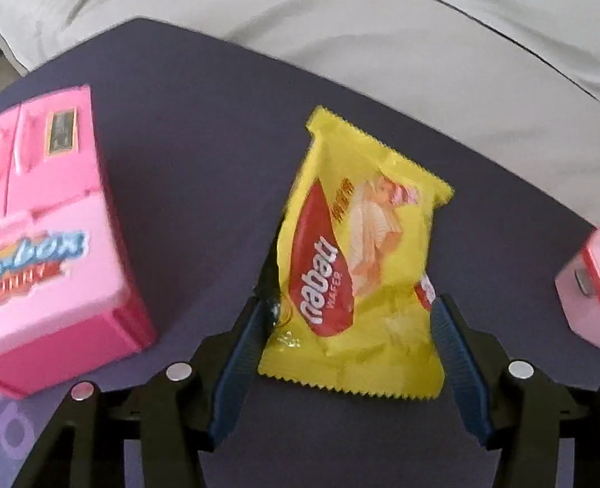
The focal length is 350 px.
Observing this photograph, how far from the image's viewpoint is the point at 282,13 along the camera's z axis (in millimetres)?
359

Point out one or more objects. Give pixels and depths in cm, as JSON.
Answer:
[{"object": "yellow wafer packet", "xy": [359, 256], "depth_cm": 13.7}]

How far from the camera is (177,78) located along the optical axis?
0.208 meters

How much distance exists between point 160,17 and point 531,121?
0.485 meters

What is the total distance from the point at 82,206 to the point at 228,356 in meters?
0.061

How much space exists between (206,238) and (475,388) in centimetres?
11.6

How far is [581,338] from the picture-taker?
5.49 inches

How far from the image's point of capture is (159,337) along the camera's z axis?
0.118 meters

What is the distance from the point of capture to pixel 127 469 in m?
0.088

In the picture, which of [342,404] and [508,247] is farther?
[508,247]

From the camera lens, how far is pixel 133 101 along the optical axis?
7.41 inches

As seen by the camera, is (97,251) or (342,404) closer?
(97,251)

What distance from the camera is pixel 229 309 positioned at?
12.8 cm

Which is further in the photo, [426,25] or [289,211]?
[426,25]

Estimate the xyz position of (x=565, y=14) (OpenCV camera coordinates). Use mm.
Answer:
(513, -454, 417)

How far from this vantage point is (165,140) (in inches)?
6.80

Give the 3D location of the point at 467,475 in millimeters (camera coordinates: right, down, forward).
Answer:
(60, 91, 100)

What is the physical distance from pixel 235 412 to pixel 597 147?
20.11 inches
